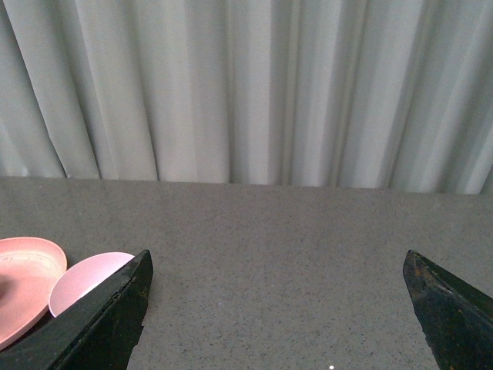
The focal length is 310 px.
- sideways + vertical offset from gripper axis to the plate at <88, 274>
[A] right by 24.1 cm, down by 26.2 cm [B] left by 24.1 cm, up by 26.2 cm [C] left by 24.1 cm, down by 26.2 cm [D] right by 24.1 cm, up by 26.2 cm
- C
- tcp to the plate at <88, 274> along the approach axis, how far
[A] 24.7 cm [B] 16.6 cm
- A
